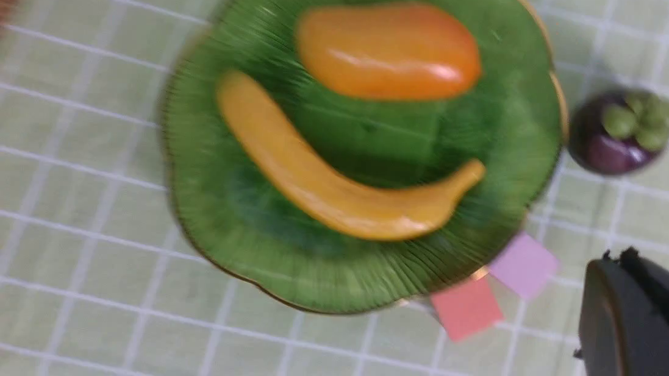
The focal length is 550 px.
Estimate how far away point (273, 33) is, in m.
0.365
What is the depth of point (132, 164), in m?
0.381
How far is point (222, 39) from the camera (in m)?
0.362
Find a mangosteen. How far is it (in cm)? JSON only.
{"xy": [624, 120], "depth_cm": 34.9}
